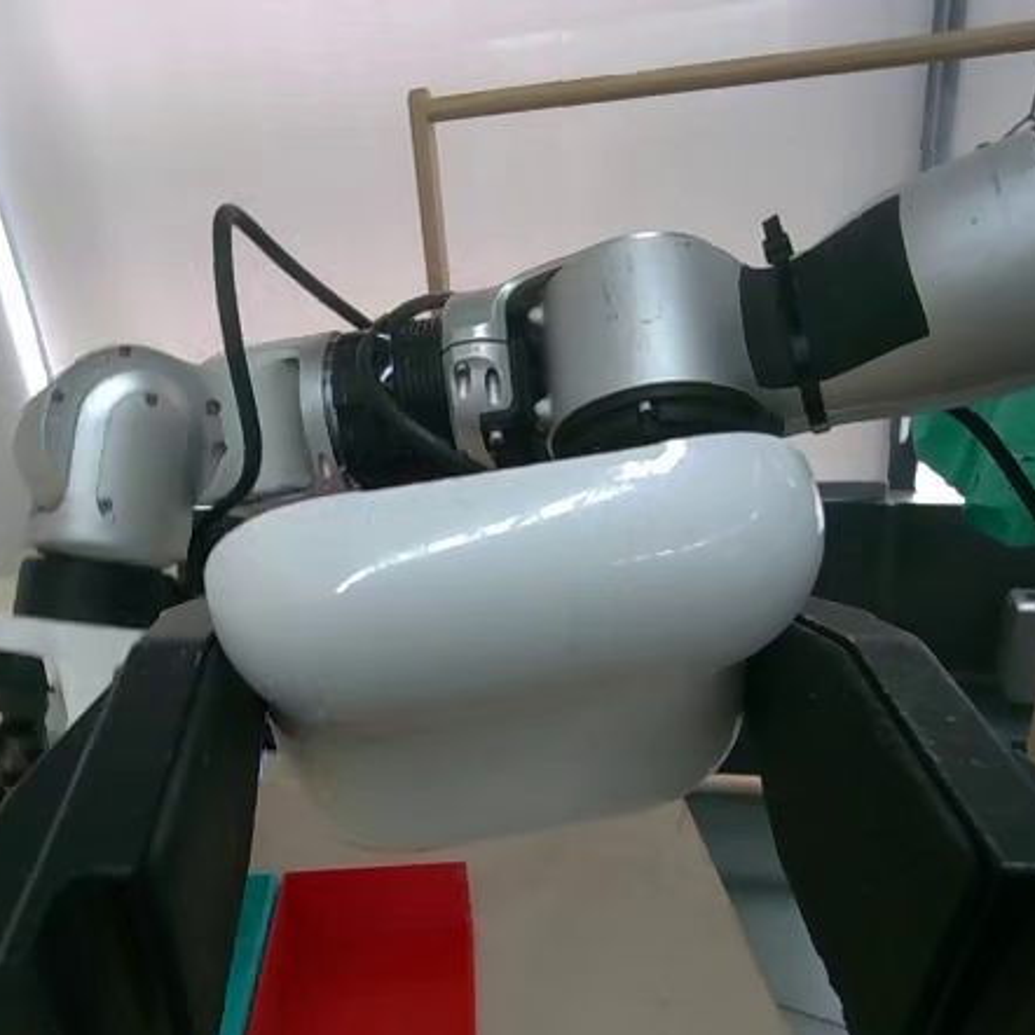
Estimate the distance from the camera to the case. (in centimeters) 7.6 centimeters
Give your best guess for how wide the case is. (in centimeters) 4.7 centimeters
